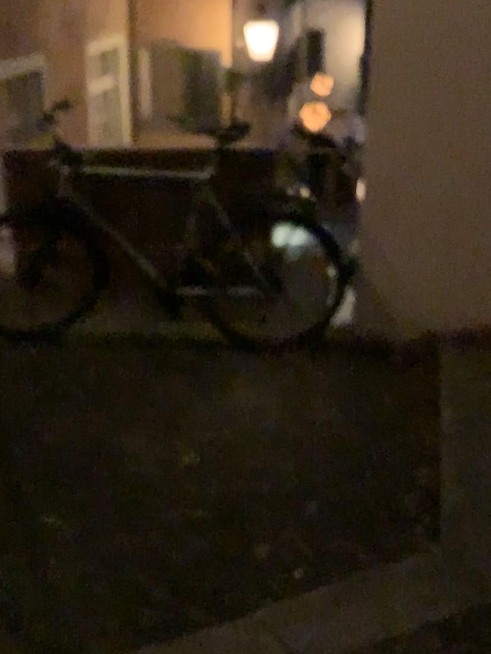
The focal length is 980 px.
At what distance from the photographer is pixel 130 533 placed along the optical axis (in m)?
3.12

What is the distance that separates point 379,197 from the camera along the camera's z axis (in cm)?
437

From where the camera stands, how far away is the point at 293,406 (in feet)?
13.1

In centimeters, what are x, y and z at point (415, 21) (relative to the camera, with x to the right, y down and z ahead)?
(70, -125, 409)

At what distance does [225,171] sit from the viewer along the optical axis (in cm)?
461

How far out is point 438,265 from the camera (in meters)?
4.43

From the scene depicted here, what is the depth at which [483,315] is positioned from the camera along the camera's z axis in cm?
445

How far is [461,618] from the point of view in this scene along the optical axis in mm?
2500

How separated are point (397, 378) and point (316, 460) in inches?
33.8

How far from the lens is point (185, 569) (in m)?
2.93

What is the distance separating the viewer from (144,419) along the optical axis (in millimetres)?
3892

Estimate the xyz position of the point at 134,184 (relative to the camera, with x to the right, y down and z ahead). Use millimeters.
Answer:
(-521, -672, 4615)

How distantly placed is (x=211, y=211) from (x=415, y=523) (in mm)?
2057

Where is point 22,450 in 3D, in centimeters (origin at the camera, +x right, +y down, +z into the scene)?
(-84, 47, 364)

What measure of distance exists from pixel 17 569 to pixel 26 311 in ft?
6.49
